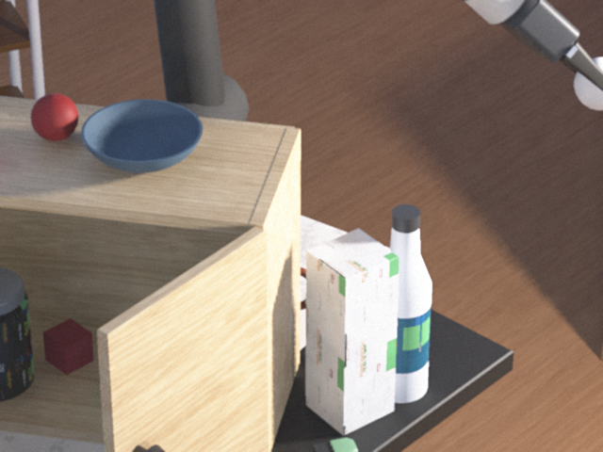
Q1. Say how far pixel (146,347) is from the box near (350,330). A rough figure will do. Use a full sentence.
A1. Going straight from pixel (146,347) to the box near (350,330) covers 0.3 metres.

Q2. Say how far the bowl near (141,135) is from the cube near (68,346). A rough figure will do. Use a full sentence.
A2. Going straight from the bowl near (141,135) to the cube near (68,346) covers 0.3 metres.

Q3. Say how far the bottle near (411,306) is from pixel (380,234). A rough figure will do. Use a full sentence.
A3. Going straight from the bottle near (411,306) to pixel (380,234) covers 1.8 metres.

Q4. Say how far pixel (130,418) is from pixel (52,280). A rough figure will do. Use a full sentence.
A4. Going straight from pixel (130,418) to pixel (52,280) covers 0.4 metres.

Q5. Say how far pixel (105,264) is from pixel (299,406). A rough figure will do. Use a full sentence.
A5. Going straight from pixel (105,264) to pixel (299,406) covers 0.3 metres.

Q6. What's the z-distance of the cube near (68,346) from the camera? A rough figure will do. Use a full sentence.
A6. The camera is separated from the cube near (68,346) by 2.3 metres.

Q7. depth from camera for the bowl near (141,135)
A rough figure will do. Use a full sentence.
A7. The bowl near (141,135) is at a depth of 2.2 metres.

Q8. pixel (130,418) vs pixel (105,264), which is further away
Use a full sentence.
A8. As for pixel (130,418) and pixel (105,264), the farther away is pixel (105,264).

